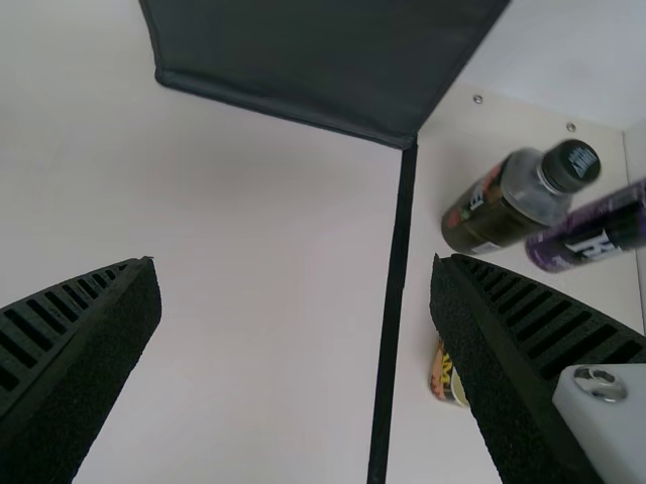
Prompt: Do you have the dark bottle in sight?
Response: yes

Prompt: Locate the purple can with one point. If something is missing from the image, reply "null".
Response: [595, 227]

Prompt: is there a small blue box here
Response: no

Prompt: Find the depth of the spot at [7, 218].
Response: 36.1 centimeters

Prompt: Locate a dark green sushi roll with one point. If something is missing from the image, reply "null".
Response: null

